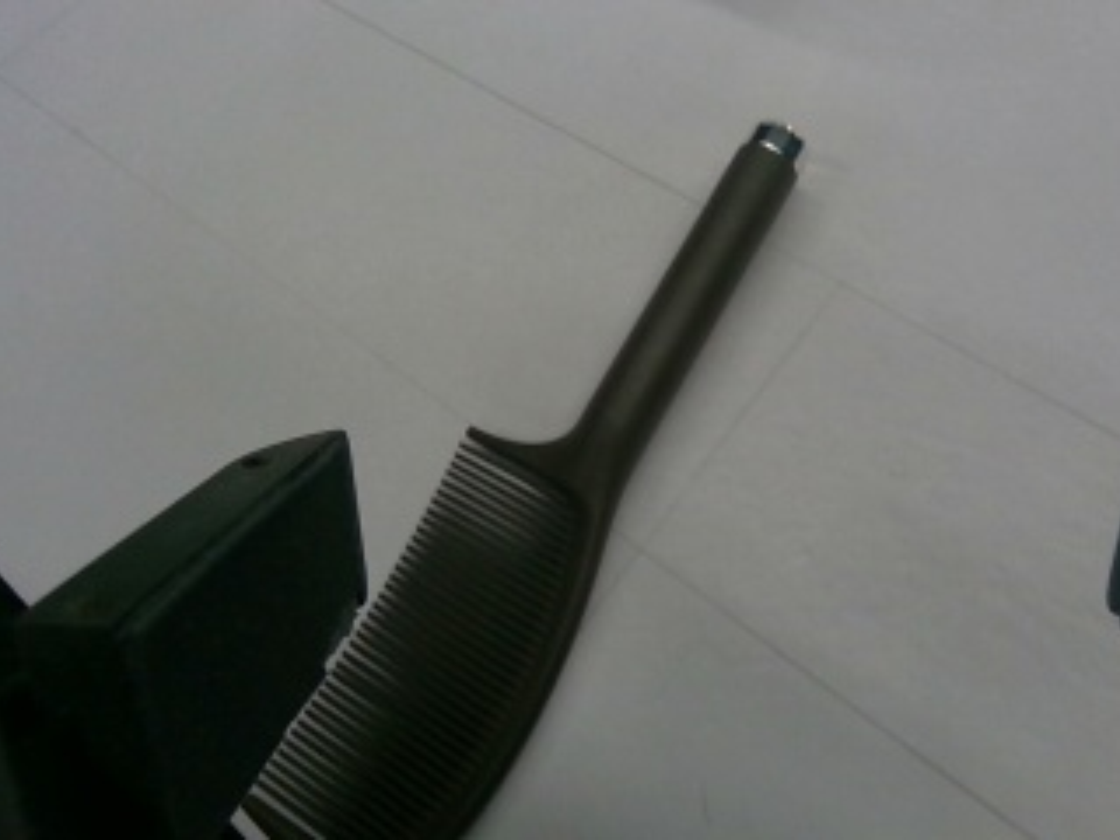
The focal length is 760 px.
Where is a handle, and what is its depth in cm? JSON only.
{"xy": [610, 432], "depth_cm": 19.2}
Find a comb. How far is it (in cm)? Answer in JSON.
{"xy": [404, 740], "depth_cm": 18.0}
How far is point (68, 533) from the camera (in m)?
0.210
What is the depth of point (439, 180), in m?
0.240
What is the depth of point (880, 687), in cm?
17.6
